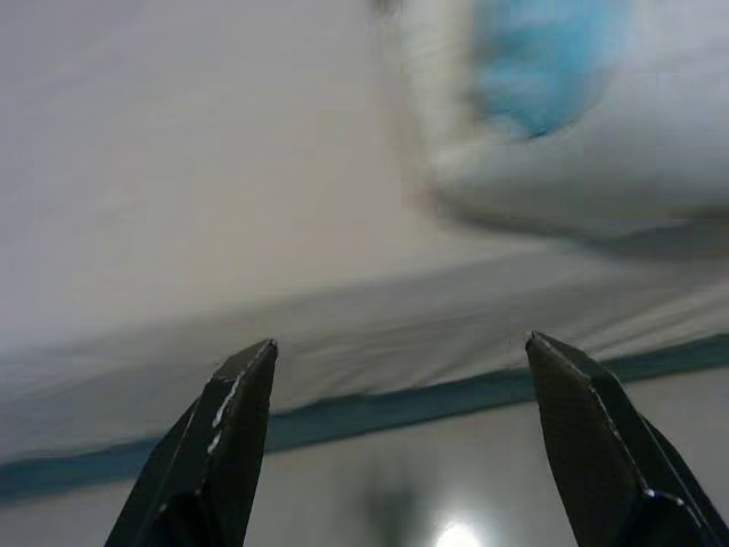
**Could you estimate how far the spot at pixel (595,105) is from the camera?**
9.2 inches

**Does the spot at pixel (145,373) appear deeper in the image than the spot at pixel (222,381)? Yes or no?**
Yes

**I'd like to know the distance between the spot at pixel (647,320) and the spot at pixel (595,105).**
8.8 inches

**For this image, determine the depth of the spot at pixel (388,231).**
13.6 inches

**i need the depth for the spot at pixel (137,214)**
16.1 inches

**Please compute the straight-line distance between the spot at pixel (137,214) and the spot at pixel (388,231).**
9.0 inches

